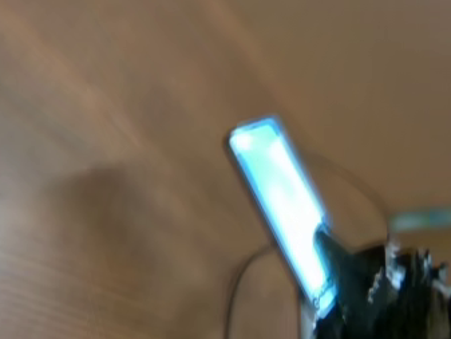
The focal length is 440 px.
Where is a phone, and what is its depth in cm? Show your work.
Location: (260, 146)
Opposite edges: (247, 122), (335, 294)
Size in pixels = sqrt((335 - 247)^2 + (294 - 122)^2) = 193 px
Physical size ≈ 15.7 cm
Distance from the camera = focal length * physical size / size in pixels = 440 * 15.7 / 193 = 35.8 cm
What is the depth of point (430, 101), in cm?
83.6
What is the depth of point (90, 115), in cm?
46.3
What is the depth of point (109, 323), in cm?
42.1
